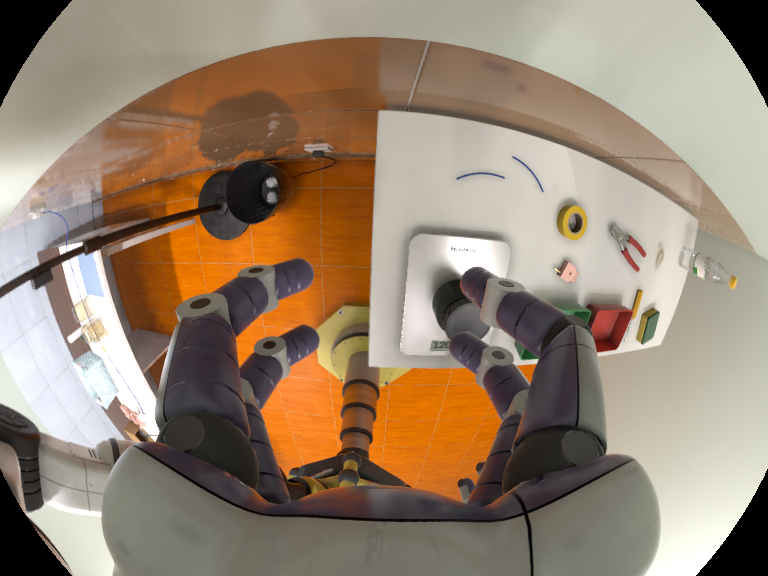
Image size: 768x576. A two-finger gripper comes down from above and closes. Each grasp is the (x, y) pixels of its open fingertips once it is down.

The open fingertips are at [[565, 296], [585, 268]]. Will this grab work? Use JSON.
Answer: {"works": false, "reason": "misses"}

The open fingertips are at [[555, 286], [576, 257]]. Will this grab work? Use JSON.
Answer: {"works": true}

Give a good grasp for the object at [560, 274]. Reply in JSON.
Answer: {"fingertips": [[556, 282], [571, 258]]}

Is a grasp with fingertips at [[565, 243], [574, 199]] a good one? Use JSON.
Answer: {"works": true}

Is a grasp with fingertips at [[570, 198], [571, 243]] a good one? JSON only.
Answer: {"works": true}

